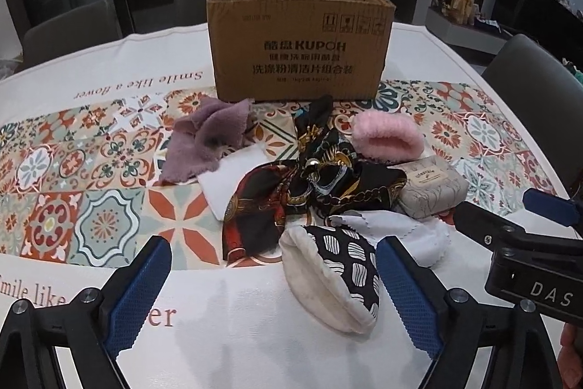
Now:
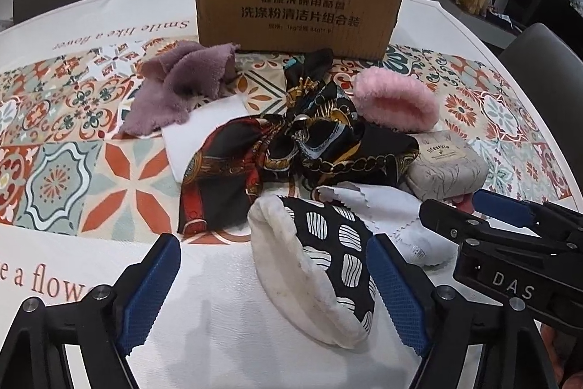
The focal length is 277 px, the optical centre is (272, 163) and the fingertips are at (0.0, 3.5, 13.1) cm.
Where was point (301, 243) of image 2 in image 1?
[322, 257]
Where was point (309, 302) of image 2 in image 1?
[330, 301]
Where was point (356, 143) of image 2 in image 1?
[356, 180]
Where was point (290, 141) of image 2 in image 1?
[305, 182]
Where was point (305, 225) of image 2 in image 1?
[323, 245]
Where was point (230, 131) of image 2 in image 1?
[257, 177]
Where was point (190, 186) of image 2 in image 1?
[230, 222]
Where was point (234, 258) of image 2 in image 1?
[269, 275]
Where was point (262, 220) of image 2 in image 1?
[291, 244]
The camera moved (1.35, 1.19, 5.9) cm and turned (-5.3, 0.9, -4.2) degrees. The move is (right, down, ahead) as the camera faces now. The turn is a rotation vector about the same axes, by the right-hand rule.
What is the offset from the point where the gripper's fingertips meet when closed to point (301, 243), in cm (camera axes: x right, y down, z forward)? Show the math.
Match in image 1: (322, 257)
Lens distortion: too large to triangulate
Estimated depth ≈ 13.8 cm
Right of the camera = (x - centre x) · depth / focal length = (301 - 272) · 13.8 / 277 = 1.4 cm
Down from the camera = (y - centre y) · depth / focal length = (243 - 163) · 13.8 / 277 = 4.0 cm
From the fingertips = (right, down, depth) - fingertips = (1.4, 4.0, 13.8) - (0.0, 3.5, 13.1) = (1.4, 0.5, 0.7) cm
If I closed now, would that point be between the fingertips? maybe
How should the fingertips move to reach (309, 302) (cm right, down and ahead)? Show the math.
Match in image 1: (330, 301)
Lens distortion: too large to triangulate
Estimated depth ≈ 13.3 cm
Right of the camera ≈ 1.9 cm
Down from the camera ≈ 7.4 cm
From the fingertips = (right, down, depth) - fingertips = (1.9, 7.4, 13.3) - (0.0, 3.5, 13.1) = (1.9, 3.9, 0.2) cm
If I closed now, would that point be between the fingertips? no
